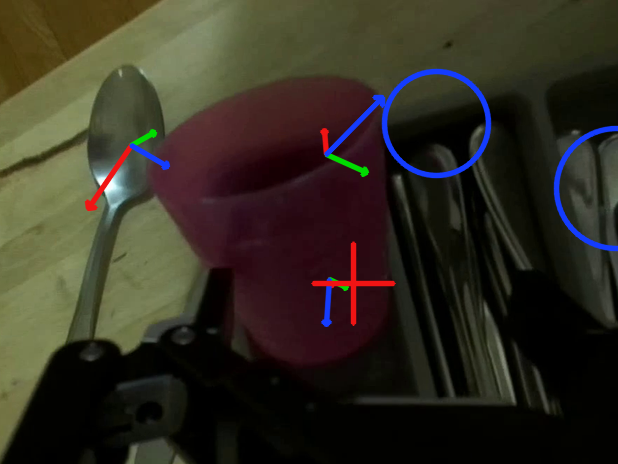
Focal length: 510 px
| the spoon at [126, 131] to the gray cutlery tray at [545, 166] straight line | 18.2 centimeters |
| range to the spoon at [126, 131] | 24.1 centimeters |
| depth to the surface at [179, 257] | 25.1 centimeters |
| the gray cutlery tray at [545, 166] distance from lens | 19.6 centimeters |
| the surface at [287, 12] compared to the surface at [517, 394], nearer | The surface at [517, 394] |
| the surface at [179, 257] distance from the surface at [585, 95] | 18.9 centimeters |
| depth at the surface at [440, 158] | 21.1 centimeters |
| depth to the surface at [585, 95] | 20.9 centimeters |
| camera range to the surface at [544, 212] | 20.2 centimeters |
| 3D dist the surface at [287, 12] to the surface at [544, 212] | 14.9 centimeters |
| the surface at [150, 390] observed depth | 11.0 centimeters |
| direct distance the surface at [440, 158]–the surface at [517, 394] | 9.9 centimeters |
